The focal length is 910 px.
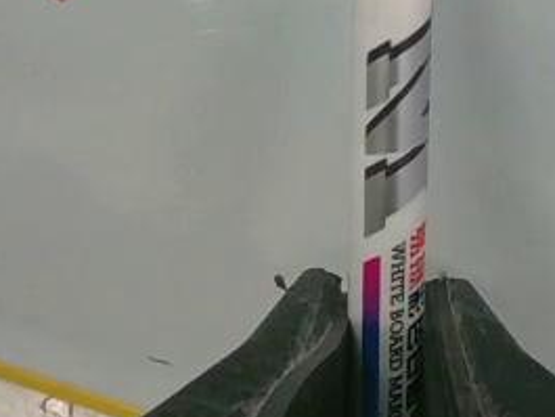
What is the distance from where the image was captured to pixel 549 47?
0.14 m

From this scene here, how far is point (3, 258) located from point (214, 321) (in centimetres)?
5.4

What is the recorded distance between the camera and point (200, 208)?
19.0cm

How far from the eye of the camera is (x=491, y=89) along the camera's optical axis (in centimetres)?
14.5

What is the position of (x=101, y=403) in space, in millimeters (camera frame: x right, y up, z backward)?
(-45, -51, -250)

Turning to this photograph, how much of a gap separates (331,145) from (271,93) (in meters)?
0.01

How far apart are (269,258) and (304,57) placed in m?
0.05

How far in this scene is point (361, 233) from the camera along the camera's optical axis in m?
0.12

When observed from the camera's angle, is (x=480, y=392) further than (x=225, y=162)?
No

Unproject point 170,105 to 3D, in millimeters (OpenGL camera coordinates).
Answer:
(-20, 20, -176)

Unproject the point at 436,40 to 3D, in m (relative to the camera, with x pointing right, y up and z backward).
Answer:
(0.026, 0.027, -0.144)

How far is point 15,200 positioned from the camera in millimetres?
211

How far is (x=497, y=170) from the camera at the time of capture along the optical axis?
0.15 meters

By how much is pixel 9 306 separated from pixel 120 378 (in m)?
0.03

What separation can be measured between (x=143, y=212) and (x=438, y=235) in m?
0.07

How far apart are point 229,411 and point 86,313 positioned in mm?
146

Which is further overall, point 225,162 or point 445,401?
point 225,162

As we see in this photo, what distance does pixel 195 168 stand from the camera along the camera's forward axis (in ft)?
0.60

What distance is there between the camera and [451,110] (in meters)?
0.15

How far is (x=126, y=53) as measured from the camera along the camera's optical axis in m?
0.17
